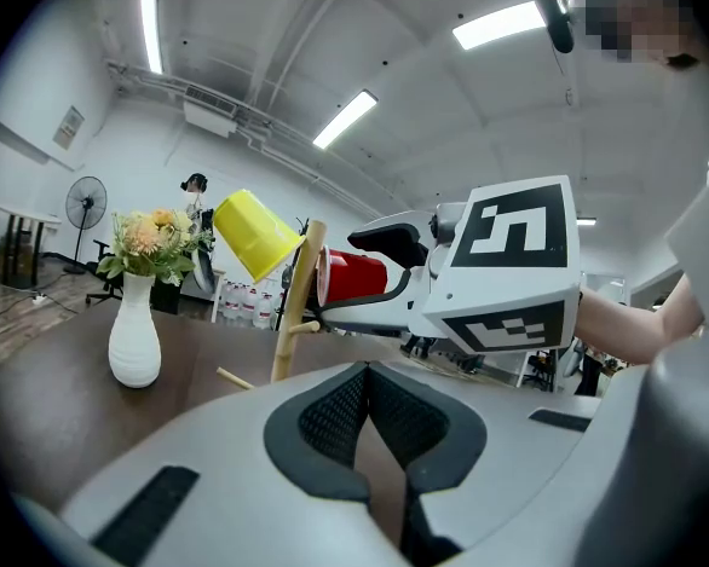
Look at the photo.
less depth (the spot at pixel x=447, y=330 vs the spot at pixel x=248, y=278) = The spot at pixel x=447, y=330.
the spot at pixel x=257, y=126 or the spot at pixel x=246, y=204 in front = The spot at pixel x=246, y=204.
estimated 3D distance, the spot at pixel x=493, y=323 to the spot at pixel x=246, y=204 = 19.7 cm.
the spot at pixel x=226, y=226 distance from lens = 13.9 cm.
